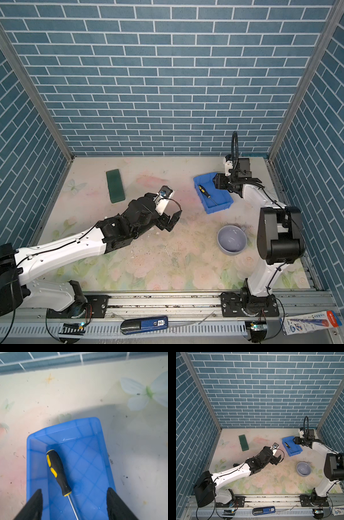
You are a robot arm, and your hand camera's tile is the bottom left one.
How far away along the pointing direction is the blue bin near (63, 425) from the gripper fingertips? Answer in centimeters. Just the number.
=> 11
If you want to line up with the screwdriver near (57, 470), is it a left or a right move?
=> left
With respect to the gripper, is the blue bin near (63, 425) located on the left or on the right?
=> left
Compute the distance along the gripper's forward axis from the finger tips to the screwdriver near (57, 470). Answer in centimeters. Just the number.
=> 9
